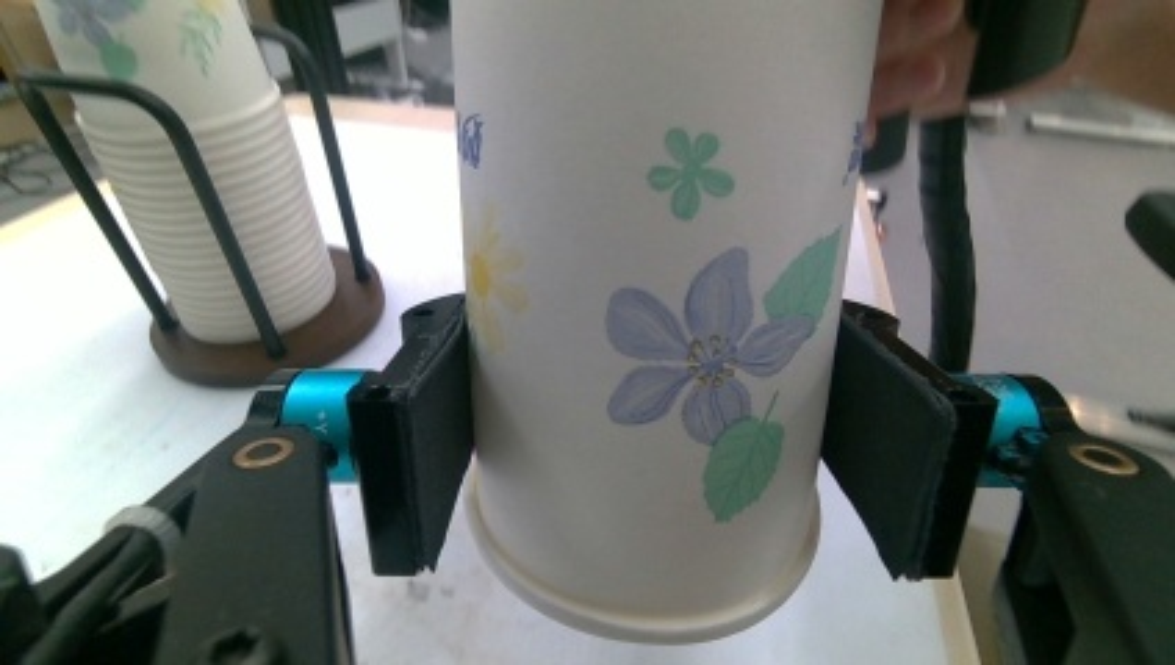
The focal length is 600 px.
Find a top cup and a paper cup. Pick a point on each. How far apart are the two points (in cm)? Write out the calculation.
Top cup: pixel (173, 48), depth ≈ 20.6 cm
Paper cup: pixel (663, 114), depth ≈ 6.6 cm
Gap across the image ≈ 16.9 cm
Depth gap = 20.6 − 6.6 = 14.0 cm
Distance = √(gap across the image² + depth gap²) = √(16.9² + 14.0²) = 21.9 cm
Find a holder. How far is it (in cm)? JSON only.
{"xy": [206, 364], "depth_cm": 26.5}
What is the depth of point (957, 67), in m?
0.153
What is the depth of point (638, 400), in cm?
7.9
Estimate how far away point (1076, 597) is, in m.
0.056
